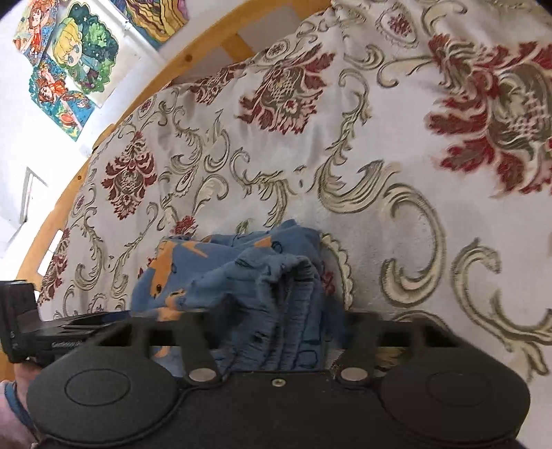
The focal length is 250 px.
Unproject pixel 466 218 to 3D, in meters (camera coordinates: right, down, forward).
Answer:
(0.104, -0.011, 0.117)

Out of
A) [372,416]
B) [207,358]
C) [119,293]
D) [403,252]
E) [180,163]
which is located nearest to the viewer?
[372,416]

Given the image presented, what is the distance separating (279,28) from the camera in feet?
1.443

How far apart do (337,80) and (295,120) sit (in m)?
0.074

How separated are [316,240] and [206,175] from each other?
230mm

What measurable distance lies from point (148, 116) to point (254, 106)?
0.988 feet

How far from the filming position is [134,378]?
0.156 ft

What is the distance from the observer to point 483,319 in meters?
0.087

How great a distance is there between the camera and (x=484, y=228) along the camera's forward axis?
0.107 meters

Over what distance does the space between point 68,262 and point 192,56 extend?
54.4 centimetres

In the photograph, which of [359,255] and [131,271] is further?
[131,271]

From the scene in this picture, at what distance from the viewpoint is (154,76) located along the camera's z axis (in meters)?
0.580

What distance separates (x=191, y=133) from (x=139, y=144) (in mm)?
126

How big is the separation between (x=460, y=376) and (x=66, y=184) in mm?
1473

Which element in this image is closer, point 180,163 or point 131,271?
point 131,271

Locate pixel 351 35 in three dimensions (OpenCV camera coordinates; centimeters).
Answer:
(8.5, -24.3, 23.2)

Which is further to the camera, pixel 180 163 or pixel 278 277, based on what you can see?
pixel 180 163

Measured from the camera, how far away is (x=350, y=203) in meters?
0.178

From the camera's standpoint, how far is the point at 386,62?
0.218 metres

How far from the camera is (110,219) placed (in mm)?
434

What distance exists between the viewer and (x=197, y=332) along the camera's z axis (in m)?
0.076

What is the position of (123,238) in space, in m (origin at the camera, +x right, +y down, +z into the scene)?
(-0.293, 0.002, 0.420)

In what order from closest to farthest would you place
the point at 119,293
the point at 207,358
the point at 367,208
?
the point at 207,358 < the point at 367,208 < the point at 119,293
